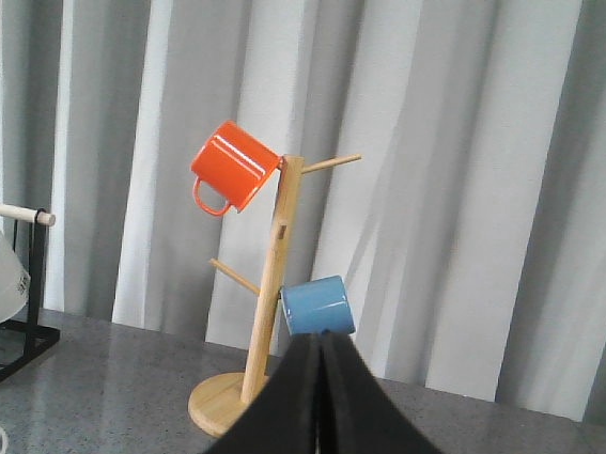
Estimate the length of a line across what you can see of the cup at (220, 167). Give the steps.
Physical size: about 6.7 cm
Opposite edges: (199, 151), (255, 193)
Size in pixels = sqrt((255 - 199)^2 + (193 - 151)^2) = 70 px
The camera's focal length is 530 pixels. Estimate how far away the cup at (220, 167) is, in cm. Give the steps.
Distance from the camera = focal length * physical size / size in pixels = 530 * 6.7 / 70 = 50.7 cm
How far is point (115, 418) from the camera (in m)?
0.54
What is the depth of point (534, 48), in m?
0.62
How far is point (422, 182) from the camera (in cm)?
67.6
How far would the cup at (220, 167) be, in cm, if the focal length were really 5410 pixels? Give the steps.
Distance from the camera = focal length * physical size / size in pixels = 5410 * 6.7 / 70 = 517.8 cm
